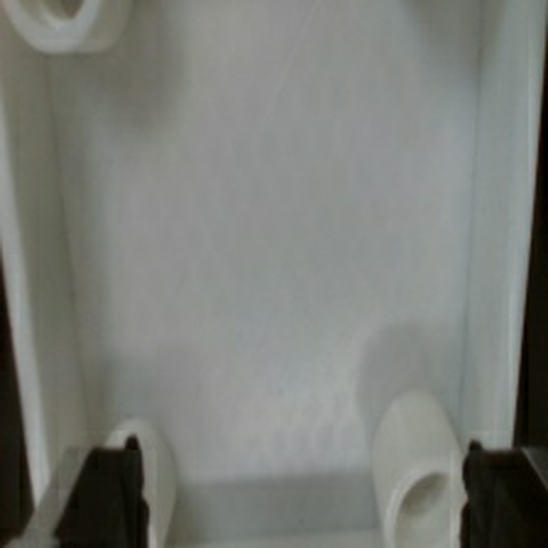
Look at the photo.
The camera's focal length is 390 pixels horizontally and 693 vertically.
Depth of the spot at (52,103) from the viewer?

~0.137 meters

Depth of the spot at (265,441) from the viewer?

~0.160 meters

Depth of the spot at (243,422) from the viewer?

~0.159 meters

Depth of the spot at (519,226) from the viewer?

~0.127 meters

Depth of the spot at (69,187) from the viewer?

~0.142 meters

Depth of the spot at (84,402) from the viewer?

~0.155 meters

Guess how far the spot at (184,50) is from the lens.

~0.135 meters

